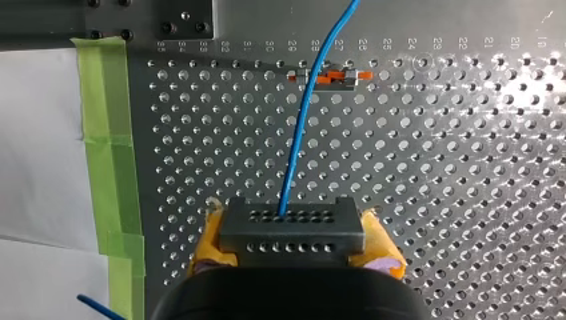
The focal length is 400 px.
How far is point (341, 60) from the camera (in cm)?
34.6
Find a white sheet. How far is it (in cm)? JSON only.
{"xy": [46, 203], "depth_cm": 42.1}
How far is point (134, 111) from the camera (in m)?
0.383
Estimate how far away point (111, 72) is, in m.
0.378
